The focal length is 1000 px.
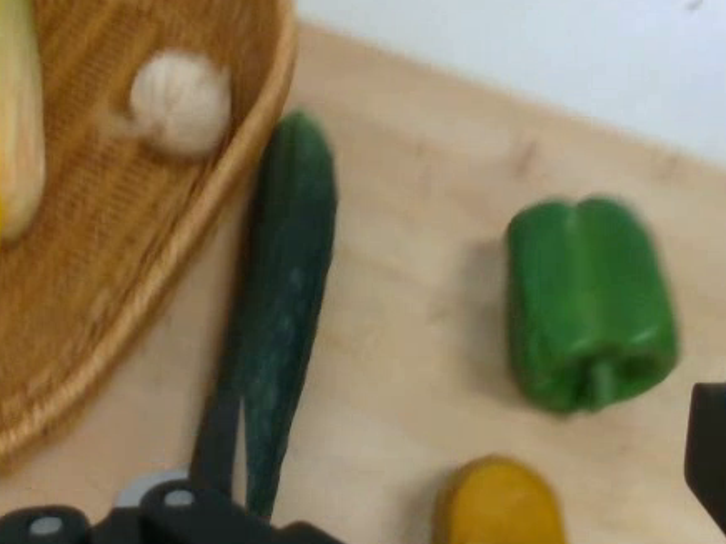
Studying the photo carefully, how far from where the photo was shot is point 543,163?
1.663ft

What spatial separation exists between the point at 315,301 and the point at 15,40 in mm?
197

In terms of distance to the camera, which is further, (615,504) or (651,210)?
(651,210)

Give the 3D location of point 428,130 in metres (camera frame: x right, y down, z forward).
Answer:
(0.033, -0.072, 0.516)

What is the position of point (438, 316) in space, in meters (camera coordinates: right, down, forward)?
(0.035, 0.021, 0.467)

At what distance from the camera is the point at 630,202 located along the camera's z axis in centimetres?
49.6

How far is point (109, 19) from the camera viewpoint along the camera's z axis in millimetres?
544

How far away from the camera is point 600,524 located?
42.4 centimetres

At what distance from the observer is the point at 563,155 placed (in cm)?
50.9

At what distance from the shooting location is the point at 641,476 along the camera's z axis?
1.423 feet

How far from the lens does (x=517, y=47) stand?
55.0 centimetres

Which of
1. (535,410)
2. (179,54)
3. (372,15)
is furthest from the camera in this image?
(372,15)

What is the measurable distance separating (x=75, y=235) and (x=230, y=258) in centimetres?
7.6

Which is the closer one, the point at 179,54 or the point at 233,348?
the point at 233,348

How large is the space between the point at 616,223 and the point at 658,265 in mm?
23

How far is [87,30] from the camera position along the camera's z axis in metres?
0.54

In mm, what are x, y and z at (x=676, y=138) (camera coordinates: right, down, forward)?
(156, -66, 520)

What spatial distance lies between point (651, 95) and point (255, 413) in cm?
27.3

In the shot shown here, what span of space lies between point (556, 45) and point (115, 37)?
0.23 m

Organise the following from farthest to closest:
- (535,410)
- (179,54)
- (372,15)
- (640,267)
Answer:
1. (372,15)
2. (179,54)
3. (535,410)
4. (640,267)

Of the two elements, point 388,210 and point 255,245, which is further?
point 388,210

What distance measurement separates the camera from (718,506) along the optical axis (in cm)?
17.6

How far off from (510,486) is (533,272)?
8.8 cm
